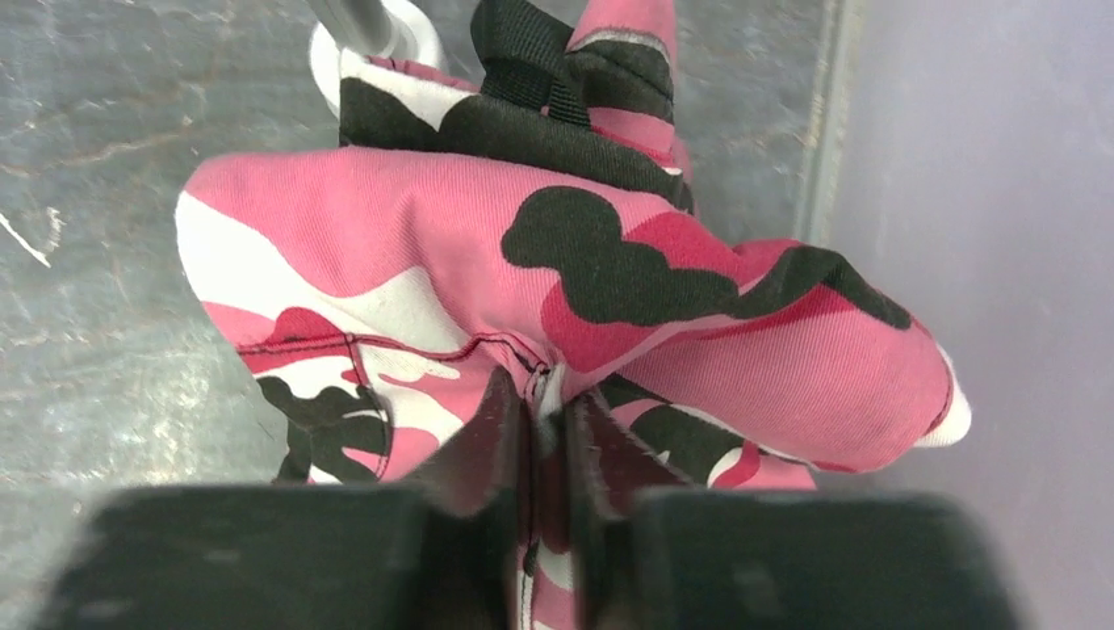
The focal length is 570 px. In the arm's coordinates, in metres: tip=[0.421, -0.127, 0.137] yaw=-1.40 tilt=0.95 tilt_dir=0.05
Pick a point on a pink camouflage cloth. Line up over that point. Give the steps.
Pink camouflage cloth: at (477, 243)
Spot straight below the gripper: (508, 364)
Offset right in the picture ≈ -0.019 m
Offset up in the picture ≈ 0.030 m
Picture right, in the arm's axes = (cos(yaw), sin(yaw)) = (cos(-1.40), sin(-1.40)) = (0.170, -0.985)
Picture up, in the arm's axes = (-sin(yaw), cos(yaw)) = (0.985, 0.170)
Move = offset right * picture right + offset up * picture up = -0.019 * (0.170, -0.985) + 0.030 * (0.985, 0.170) = (0.026, 0.024) m
Goal = tip + move = (0.421, -0.127) + (0.026, 0.024) = (0.447, -0.103) m
Distance to move = sqrt(0.026^2 + 0.024^2) = 0.035 m
Lined up before moving (within 0.02 m)? 0.035 >= 0.02, so no
